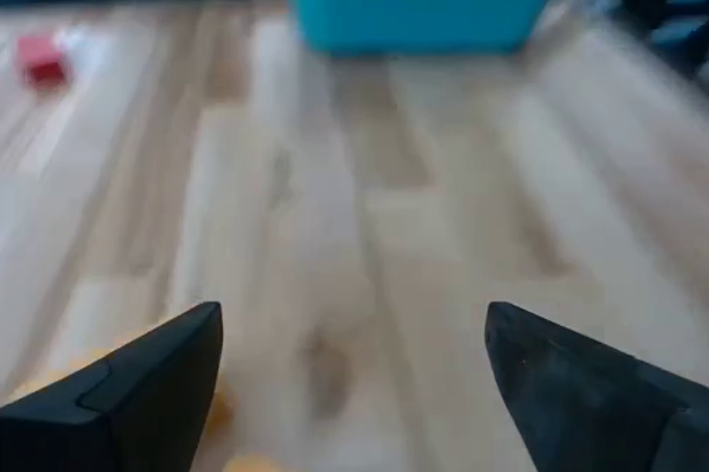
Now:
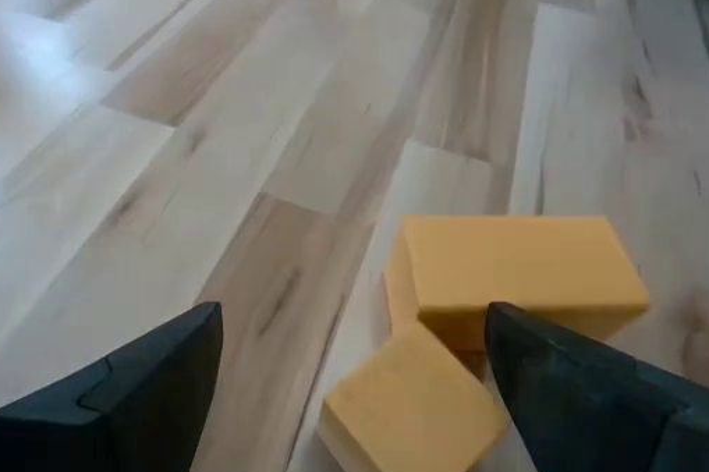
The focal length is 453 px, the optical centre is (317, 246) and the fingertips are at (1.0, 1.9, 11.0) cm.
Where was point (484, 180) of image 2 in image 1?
[144, 294]
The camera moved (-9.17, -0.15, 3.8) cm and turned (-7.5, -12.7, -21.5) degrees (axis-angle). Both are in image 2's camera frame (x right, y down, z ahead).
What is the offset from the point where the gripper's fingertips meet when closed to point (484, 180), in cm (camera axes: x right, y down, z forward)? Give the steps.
Match in image 1: (144, 294)
Lens distortion: small
With the camera's turn undone = (144, 294) rotated by (7.5, 12.7, 21.5) degrees = (255, 190)
Parallax in x = 255 − 484 = -229 px
Pixels from centre = 255 − 317 = -62 px
Depth = (focal length × move right − pixels from centre × move ahead) ÷ parallax = (453 × (-9.17) − (-62) × 3.8) ÷ (-229) = (-4154.01 − (-235.6)) ÷ (-229) = -3918.41 ÷ (-229) = 17.1 cm
Right of the camera = (x − centre x) × depth ÷ focal length = (484 − 317) × 17.1 ÷ 453 = 6.3 cm
Down from the camera = (y − centre y) × depth ÷ focal length = (180 − 246) × 17.1 ÷ 453 = -2.5 cm
From the fingertips = (right, down, depth) − fingertips = (6.3, -2.5, 17.1) − (1.0, 1.9, 11.0) = (5.3, -4.4, 6.1) cm
Is that point where the fingertips would close? no
